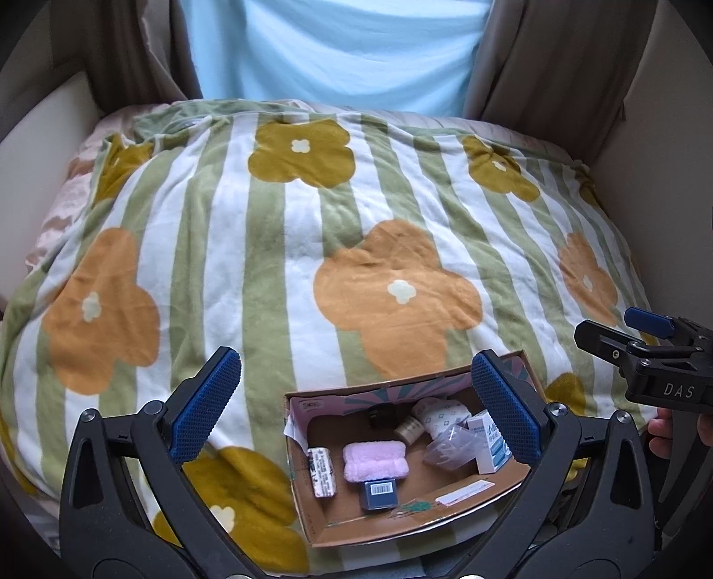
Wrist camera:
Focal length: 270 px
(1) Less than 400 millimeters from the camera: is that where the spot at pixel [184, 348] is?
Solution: Yes
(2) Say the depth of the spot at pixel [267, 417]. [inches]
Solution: 10.7 inches
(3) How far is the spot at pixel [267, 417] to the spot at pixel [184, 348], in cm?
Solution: 13.5 centimeters
